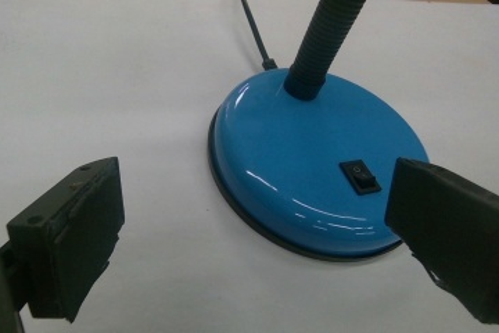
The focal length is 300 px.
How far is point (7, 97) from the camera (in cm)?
19.0
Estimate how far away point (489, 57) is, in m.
0.335
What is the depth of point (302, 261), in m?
0.155
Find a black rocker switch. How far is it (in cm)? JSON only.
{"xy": [361, 176], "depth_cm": 16.0}
